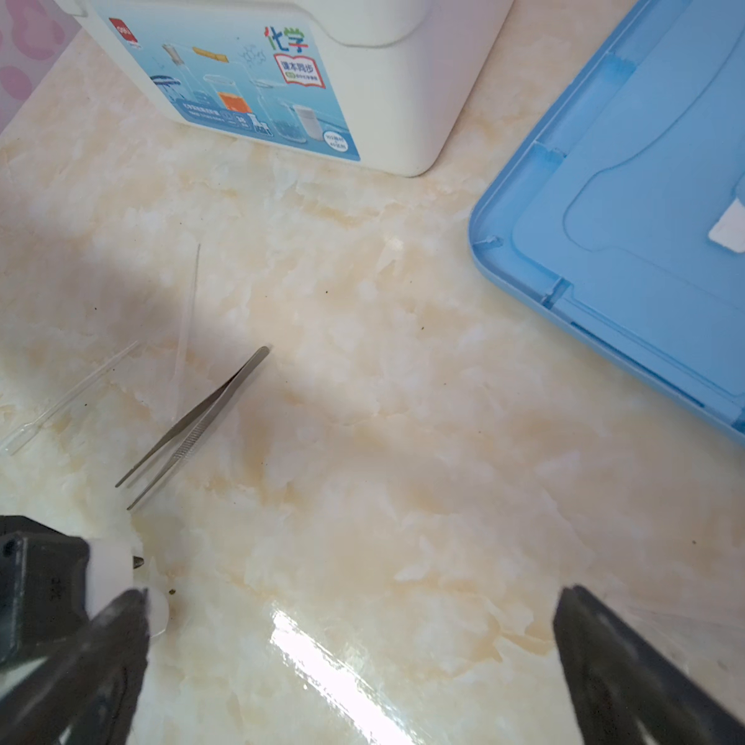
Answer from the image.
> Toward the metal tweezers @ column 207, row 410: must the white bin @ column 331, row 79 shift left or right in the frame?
left
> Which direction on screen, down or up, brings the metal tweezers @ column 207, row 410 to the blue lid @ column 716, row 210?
up
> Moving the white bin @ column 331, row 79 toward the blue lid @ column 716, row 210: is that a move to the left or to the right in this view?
right
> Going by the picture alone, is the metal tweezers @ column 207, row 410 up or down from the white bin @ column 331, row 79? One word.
down
